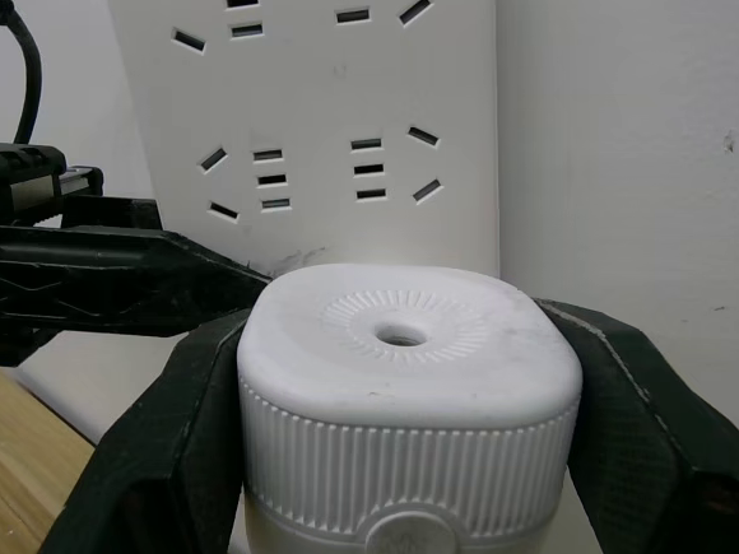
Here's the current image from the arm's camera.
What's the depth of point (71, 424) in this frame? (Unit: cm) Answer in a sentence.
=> From where the picture was taken, point (71, 424) is about 43.2cm away.
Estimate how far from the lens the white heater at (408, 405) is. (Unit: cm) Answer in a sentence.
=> The picture puts the white heater at (408, 405) at a depth of 6.5cm.
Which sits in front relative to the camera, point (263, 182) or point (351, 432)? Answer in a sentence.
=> Of point (263, 182) and point (351, 432), the one in front from the camera's view is point (351, 432).
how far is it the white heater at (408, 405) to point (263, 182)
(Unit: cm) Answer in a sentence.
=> The 3D distance between the white heater at (408, 405) and point (263, 182) comes to 7.1cm.
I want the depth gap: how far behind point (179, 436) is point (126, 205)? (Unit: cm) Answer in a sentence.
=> Relative to the camera, point (126, 205) is deeper than point (179, 436) by 8.8cm.
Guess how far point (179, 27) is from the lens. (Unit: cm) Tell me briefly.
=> Along the camera's viewing axis, point (179, 27) is 10.1cm out.
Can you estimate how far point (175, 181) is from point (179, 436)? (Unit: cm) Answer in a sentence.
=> The actual distance between point (179, 436) and point (175, 181) is close to 7.5cm.
